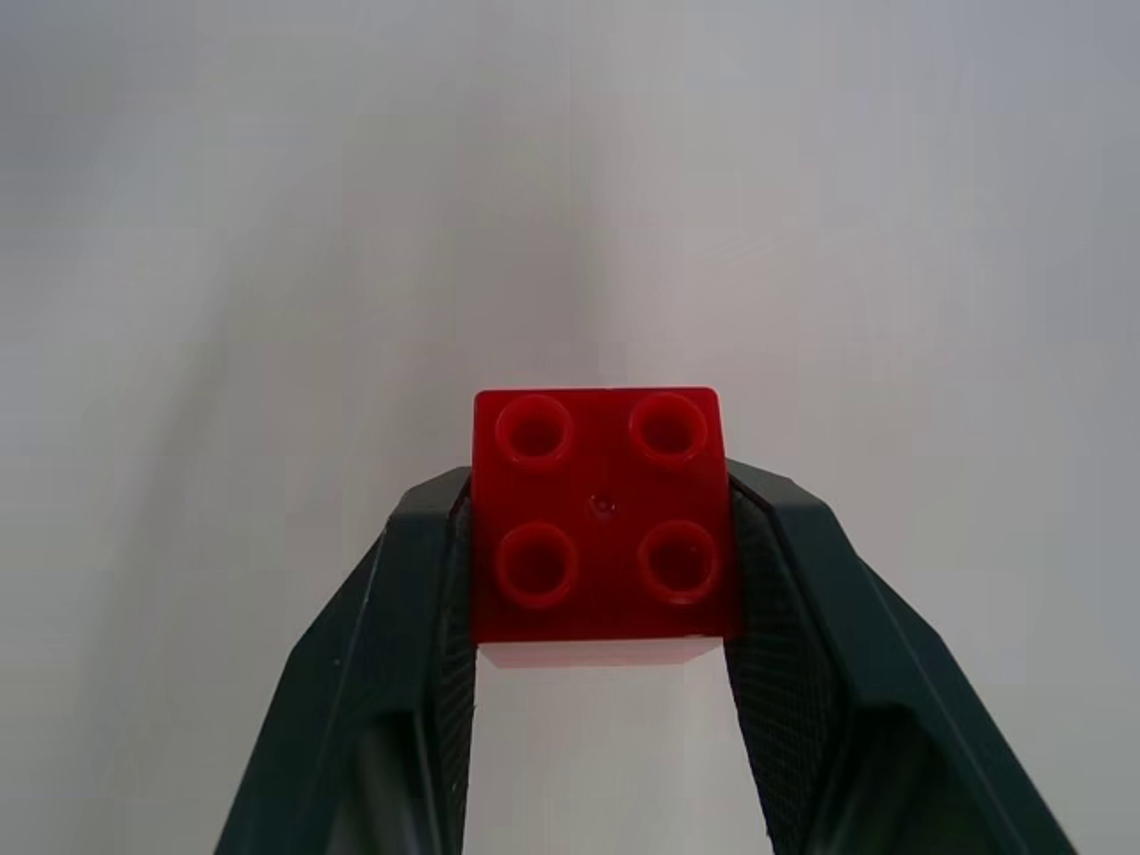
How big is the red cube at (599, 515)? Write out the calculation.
True span ≈ 3.0 cm
Opposite edges: (473, 517), (731, 513)
Apparent span = √((731 − 473)² + (517 − 513)²) = 258 px
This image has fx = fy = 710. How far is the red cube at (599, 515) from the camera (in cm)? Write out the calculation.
Distance = focal length × true span ÷ apparent span = 710 × 3.0 ÷ 258 = 8.3 cm
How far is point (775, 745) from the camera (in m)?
0.070
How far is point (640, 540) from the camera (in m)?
0.081
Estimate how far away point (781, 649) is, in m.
0.067
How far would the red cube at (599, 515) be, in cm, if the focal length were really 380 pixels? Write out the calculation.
Distance = focal length × true span ÷ apparent span = 380 × 3.0 ÷ 258 = 4.4 cm
